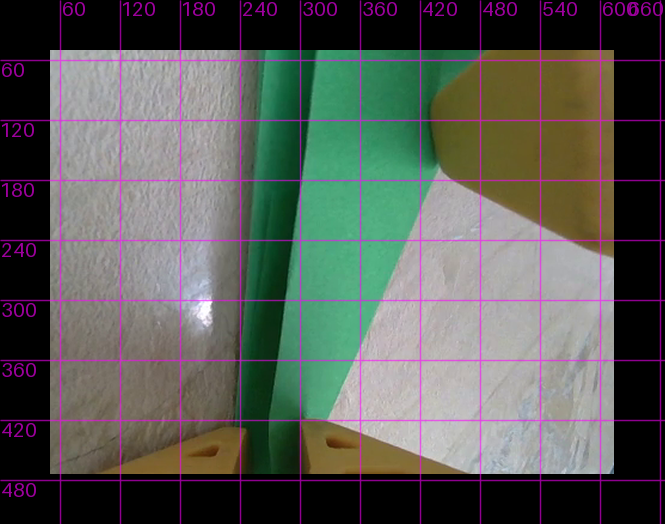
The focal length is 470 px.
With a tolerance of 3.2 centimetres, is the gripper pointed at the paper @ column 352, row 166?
No.

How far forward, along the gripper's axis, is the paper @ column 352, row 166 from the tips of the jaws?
~1.9 centimetres.

